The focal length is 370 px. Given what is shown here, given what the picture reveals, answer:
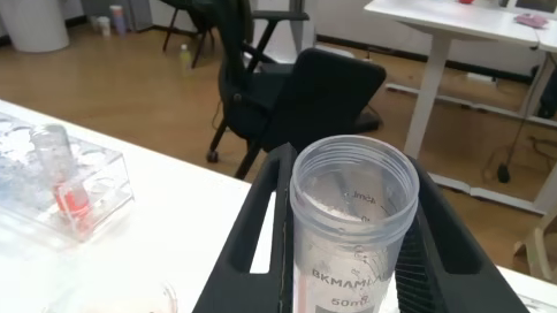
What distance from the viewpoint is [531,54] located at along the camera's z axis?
2.641 m

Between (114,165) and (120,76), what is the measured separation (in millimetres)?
2179

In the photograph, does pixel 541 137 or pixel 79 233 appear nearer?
pixel 79 233

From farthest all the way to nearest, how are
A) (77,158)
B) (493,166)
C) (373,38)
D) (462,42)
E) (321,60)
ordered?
(373,38), (462,42), (493,166), (321,60), (77,158)

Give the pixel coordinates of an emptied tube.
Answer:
(351, 249)

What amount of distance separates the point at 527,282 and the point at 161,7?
3.345 meters

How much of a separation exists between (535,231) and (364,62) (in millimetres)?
888

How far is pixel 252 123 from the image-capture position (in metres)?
1.123

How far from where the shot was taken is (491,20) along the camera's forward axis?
1.330 m

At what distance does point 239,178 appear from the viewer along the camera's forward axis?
118.3 cm

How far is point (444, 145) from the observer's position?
1.941 meters

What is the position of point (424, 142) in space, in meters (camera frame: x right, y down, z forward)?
(0.792, -0.078, 1.970)

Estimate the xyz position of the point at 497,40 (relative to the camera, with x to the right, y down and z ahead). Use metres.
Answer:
(0.729, -0.385, 1.197)

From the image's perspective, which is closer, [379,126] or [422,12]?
[422,12]

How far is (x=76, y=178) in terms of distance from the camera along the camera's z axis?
1.335 feet

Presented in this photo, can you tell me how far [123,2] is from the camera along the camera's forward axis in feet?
10.191

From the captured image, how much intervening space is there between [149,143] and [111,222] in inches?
58.72

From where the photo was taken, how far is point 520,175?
174.0cm
